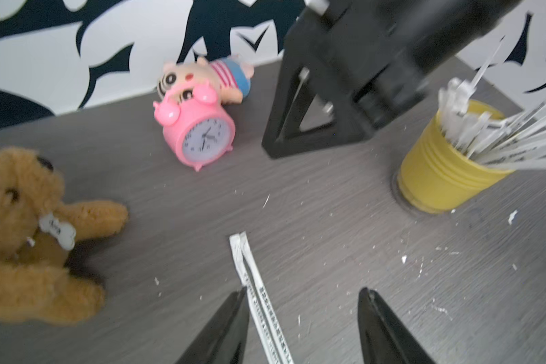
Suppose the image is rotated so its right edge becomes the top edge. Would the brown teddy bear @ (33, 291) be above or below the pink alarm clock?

below

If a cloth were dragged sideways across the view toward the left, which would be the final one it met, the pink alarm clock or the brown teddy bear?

the brown teddy bear

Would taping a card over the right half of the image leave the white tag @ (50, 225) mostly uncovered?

yes

